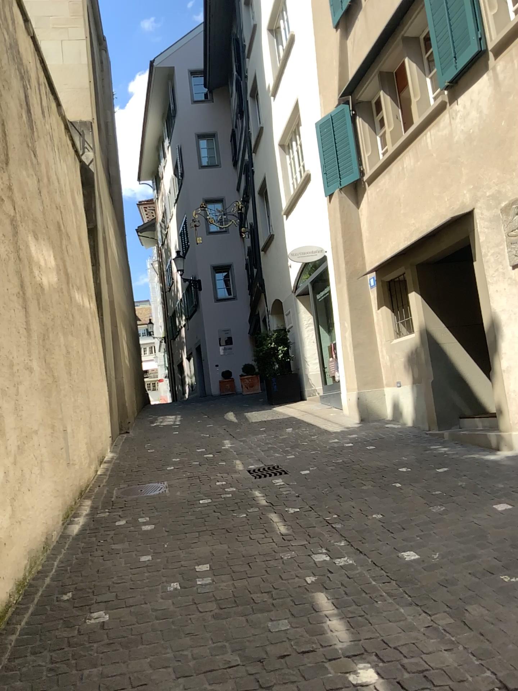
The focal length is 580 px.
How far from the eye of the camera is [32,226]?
4648 millimetres

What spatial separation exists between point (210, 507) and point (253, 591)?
1700 millimetres

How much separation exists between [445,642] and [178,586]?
4.93 ft

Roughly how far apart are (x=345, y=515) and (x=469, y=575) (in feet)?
4.28

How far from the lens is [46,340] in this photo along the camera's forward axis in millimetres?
4703

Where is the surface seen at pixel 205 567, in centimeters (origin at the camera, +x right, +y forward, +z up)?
(-34, 358, -139)

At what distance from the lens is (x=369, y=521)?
4223 millimetres

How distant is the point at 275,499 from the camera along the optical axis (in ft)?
16.4

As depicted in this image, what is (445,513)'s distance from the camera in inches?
165

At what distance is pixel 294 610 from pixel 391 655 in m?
0.60

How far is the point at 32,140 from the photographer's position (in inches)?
191

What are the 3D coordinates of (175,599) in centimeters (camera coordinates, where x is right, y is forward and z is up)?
(-46, 316, -140)

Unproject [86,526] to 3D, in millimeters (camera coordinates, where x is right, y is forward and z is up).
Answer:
(-1363, 4516, -1434)

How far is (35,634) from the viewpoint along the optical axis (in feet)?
9.47

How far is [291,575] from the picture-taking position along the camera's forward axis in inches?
134

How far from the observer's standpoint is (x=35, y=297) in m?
4.47
